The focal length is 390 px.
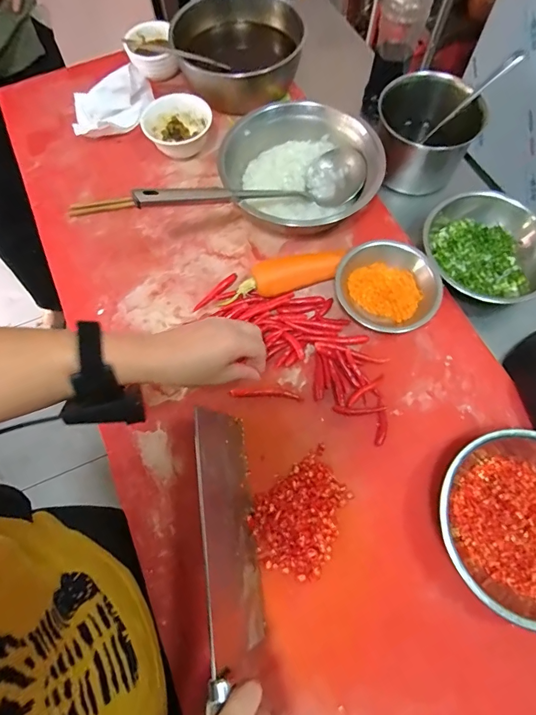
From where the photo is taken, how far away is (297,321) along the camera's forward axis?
532mm

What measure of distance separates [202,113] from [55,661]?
0.697m

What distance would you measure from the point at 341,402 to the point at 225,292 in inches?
8.84

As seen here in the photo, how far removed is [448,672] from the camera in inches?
15.79

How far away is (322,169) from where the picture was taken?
61.1 centimetres

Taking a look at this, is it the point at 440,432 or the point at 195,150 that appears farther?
the point at 195,150

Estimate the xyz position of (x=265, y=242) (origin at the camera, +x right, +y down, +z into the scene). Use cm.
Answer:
(-0.3, -17.5, 58.8)

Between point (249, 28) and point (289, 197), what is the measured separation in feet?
1.205

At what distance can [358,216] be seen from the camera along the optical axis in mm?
593

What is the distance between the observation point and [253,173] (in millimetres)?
597

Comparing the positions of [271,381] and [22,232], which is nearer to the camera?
[271,381]

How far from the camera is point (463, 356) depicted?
521mm

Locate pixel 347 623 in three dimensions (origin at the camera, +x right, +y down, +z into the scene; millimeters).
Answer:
(84, 279, 408)

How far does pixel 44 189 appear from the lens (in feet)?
2.034

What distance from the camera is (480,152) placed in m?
1.370

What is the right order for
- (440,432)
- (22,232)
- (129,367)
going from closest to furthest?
(129,367)
(440,432)
(22,232)

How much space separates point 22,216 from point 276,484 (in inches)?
38.56

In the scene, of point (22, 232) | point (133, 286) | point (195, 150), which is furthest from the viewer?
point (22, 232)

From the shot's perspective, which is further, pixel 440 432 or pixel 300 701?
pixel 440 432

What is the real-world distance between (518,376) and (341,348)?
229 millimetres

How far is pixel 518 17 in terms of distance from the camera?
1121 mm

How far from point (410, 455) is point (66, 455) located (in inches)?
45.08

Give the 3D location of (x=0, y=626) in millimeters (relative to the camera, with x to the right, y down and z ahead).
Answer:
(-139, 140, 202)
